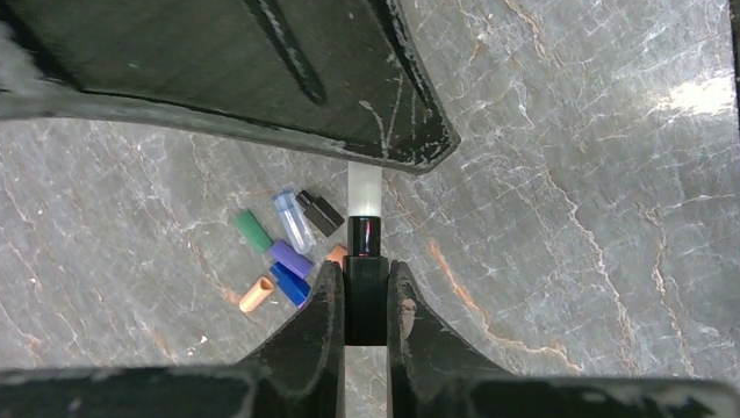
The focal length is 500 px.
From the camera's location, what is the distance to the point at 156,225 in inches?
15.20

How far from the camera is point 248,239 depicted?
36.1 centimetres

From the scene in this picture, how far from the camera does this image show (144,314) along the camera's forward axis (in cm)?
42.6

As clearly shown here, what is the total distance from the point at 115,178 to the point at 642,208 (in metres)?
0.360

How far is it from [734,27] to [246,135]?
0.784 feet

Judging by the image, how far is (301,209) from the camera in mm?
332

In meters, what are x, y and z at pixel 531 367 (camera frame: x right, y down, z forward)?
(0.102, 0.101, 0.316)

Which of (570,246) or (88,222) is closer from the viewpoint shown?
(570,246)

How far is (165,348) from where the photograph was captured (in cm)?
43.2

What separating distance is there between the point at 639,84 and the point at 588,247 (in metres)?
0.091

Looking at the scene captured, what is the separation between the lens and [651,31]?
0.770 ft

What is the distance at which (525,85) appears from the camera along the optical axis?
0.262 m

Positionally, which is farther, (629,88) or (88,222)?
(88,222)

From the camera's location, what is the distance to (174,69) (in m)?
0.085

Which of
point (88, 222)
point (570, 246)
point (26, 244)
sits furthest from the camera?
point (26, 244)

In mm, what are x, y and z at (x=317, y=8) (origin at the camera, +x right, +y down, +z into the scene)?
(-10, -38, 95)

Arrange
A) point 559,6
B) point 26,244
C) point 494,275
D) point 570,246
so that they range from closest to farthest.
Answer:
point 559,6, point 570,246, point 494,275, point 26,244

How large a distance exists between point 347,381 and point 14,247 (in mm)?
503

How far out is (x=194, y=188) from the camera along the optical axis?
361mm

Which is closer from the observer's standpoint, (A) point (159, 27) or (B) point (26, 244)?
(A) point (159, 27)

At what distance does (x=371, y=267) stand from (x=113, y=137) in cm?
31.8

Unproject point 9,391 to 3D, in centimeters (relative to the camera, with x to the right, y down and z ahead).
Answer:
(-2.4, 1.2, 3.4)

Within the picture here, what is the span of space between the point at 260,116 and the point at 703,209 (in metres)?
0.250
